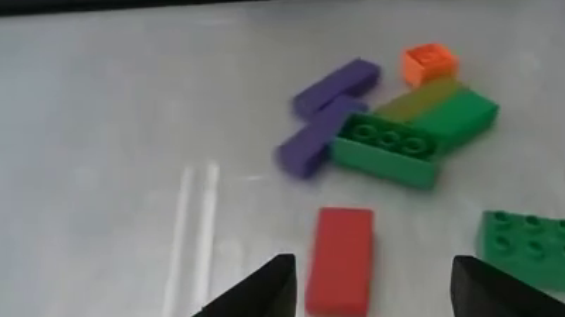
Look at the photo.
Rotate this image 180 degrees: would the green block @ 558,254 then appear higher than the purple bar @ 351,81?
yes

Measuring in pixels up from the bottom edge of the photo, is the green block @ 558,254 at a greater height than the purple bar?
no

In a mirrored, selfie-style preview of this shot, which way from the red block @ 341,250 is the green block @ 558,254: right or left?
left

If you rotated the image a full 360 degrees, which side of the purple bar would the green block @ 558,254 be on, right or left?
right

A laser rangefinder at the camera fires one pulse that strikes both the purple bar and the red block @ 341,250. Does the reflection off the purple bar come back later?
yes

